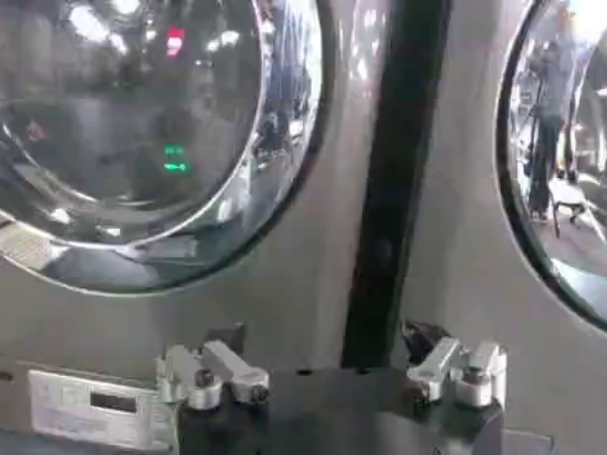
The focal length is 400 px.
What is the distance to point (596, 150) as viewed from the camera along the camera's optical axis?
0.53 meters

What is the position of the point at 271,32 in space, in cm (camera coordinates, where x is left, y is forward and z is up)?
(3.8, 47.8, 23.0)

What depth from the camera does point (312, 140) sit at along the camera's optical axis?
20.73 inches

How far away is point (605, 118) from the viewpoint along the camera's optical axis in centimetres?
52.4

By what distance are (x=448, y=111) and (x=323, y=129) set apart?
0.16 meters

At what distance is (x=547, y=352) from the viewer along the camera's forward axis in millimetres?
577

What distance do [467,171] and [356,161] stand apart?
5.83 inches

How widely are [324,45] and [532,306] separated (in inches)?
17.94

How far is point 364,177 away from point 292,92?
0.15 meters

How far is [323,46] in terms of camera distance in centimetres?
50.0

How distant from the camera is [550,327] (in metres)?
0.57

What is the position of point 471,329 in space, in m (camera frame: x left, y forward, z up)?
(-0.242, 0.573, -0.146)

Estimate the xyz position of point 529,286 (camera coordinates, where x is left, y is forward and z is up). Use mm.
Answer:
(-320, 563, -83)

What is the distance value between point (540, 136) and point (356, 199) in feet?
0.83

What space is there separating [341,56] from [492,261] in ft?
1.12

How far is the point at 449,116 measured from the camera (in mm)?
523

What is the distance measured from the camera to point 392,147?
56.2 cm

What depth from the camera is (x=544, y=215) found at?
54.4cm
